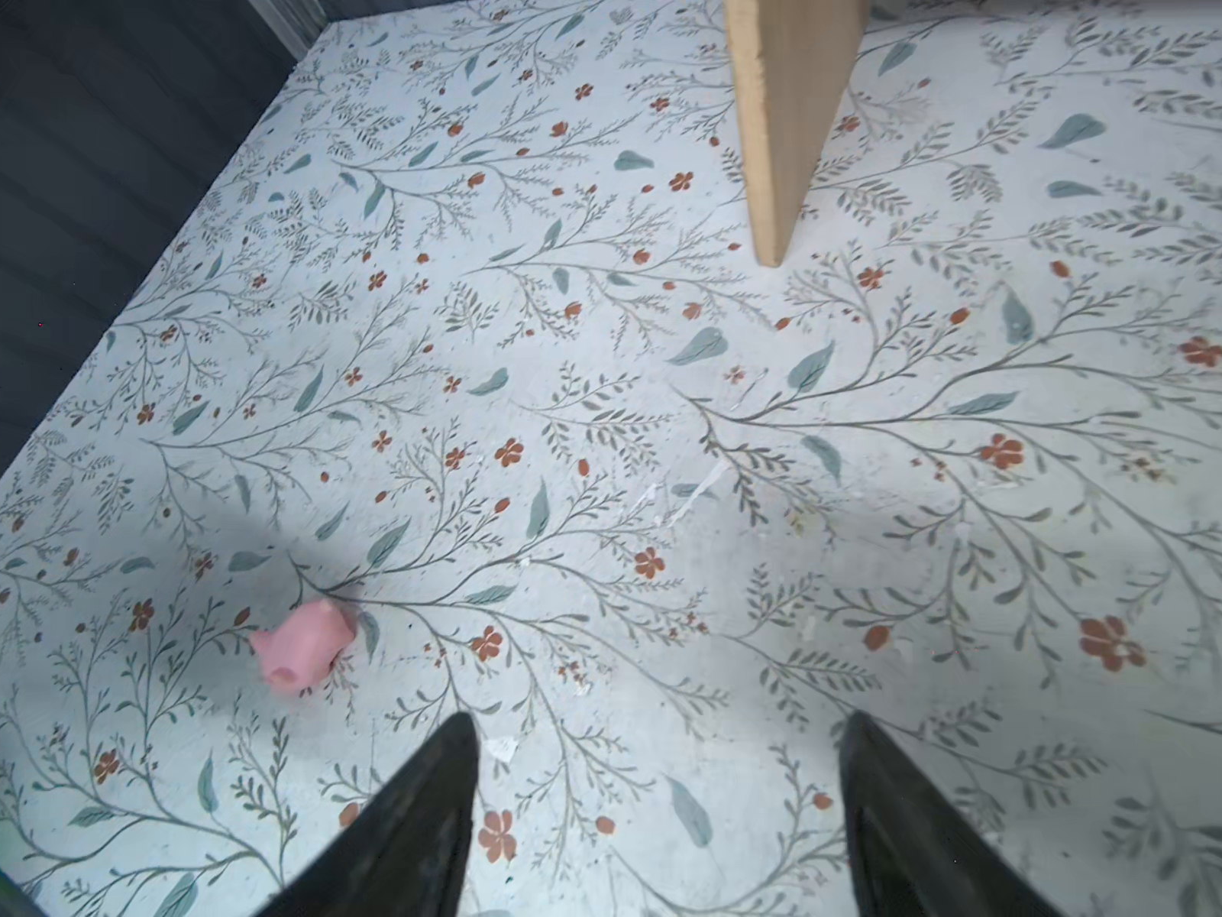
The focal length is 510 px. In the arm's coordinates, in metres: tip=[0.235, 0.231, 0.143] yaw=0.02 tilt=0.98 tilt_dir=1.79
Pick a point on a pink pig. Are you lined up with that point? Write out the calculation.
Pink pig: at (301, 647)
Going straight down, the gripper lands at: (744, 735)
Error right in the image ≈ -0.210 m
Error up in the image ≈ 0.036 m
Image right, in the arm's axes = (cos(yaw), sin(yaw)) = (cos(0.02), sin(0.02)) = (1.000, 0.020)
Image up, in the arm's axes = (-sin(yaw), cos(yaw)) = (-0.020, 1.000)
Move = error right × image right + error up × image up = -0.210 × (1.000, 0.020) + 0.036 × (-0.020, 1.000) = (-0.211, 0.032) m
New position = tip + move = (0.235, 0.231) + (-0.211, 0.032) = (0.024, 0.263) m
Distance to move = √((-0.211)² + 0.032²) = 0.213 m
Lined up (within 0.02 m)? 0.213 ≥ 0.02, so no
